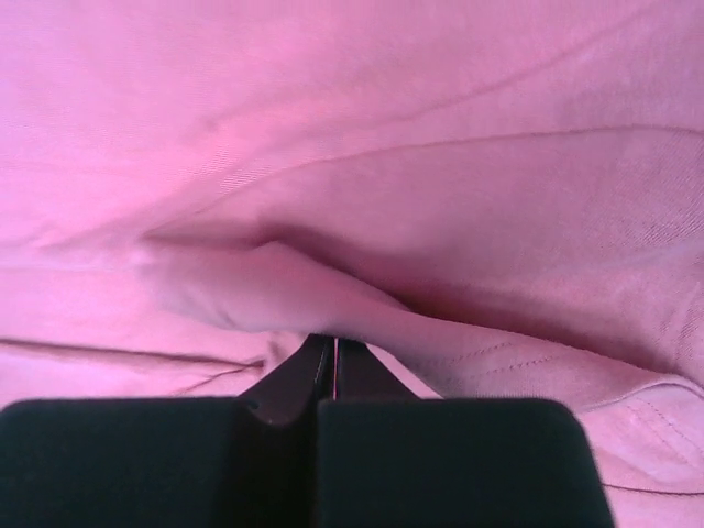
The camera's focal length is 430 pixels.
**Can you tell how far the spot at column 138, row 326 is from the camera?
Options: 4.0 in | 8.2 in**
8.2 in

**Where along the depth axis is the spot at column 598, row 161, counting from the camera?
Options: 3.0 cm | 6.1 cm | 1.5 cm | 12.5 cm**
12.5 cm

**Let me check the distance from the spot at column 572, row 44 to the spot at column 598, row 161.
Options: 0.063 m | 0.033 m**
0.033 m

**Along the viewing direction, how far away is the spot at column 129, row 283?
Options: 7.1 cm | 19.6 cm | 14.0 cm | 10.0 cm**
19.6 cm

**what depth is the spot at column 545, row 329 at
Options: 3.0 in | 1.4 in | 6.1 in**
6.1 in

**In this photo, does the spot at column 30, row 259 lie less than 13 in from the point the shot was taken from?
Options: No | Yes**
Yes

